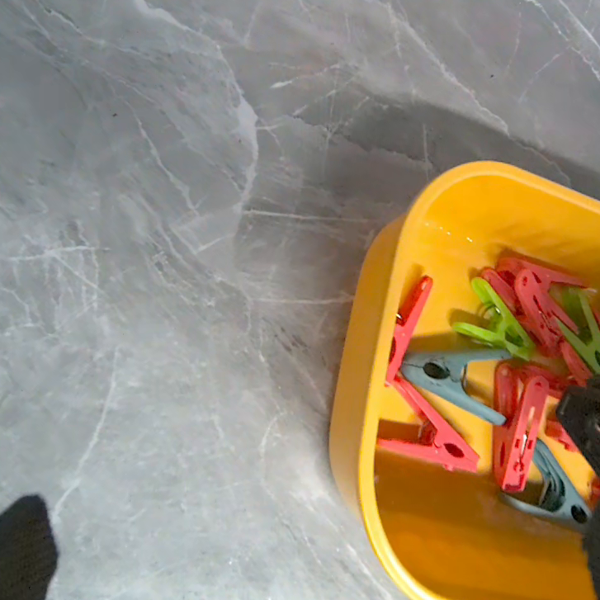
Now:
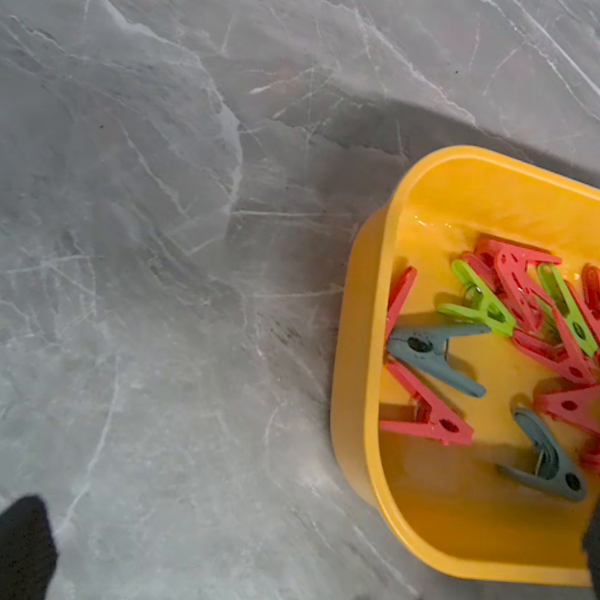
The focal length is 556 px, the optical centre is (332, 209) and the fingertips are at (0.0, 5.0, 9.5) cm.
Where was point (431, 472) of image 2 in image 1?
[429, 497]
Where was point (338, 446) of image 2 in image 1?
[335, 462]
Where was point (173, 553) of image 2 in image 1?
[160, 556]
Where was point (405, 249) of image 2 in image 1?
[422, 260]
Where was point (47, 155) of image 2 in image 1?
[57, 141]
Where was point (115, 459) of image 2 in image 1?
[107, 456]
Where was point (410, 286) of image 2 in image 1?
[425, 301]
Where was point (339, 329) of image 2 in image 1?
[346, 340]
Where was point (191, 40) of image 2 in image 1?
[212, 28]
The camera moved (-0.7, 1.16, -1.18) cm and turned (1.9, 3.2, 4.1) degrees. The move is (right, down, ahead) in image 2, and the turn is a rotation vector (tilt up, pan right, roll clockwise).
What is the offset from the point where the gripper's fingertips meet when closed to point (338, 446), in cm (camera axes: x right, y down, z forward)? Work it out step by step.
In image 1: (335, 462)
Lens distortion: small
Corrected for the turn = (335, 462) rotated by (-1.9, -3.2, -4.1) degrees = (323, 485)
Parallax in y = 485 - 446 = 39 px
Pixels from centre = 485 - 209 = 276 px
Depth = (focal length * move down - pixels from centre * move ahead) / parallax = (556 * 1.16 - 276 * (-1.18)) / 39 = (644.96 - (-325.68)) / 39 = 970.64 / 39 = 24.9 cm
Right of the camera ≈ 0.3 cm
Down from the camera ≈ 9.9 cm
Offset = (right, down, depth) - fingertips = (0.3, 9.9, 24.9) - (0.0, 5.0, 9.5) = (0.3, 4.9, 15.4) cm
If I closed now, would that point be between the fingertips? no
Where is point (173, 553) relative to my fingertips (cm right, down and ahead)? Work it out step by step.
In image 1: (160, 556)
Lens distortion: small
Corrected for the turn = (160, 556) rotated by (-1.9, -3.2, -4.1) degrees = (148, 602)
Parallax in y = 602 - 553 = 49 px
Pixels from centre = 602 - 209 = 393 px
Depth = (focal length * move down - pixels from centre * move ahead) / parallax = (556 * 1.16 - 393 * (-1.18)) / 49 = (644.96 - (-463.74)) / 49 = 1108.7 / 49 = 22.6 cm
Right of the camera ≈ -6.5 cm
Down from the camera ≈ 13.0 cm
Offset = (right, down, depth) - fingertips = (-6.5, 13.0, 22.6) - (0.0, 5.0, 9.5) = (-6.5, 8.0, 13.1) cm
If I closed now, would that point be between the fingertips? no
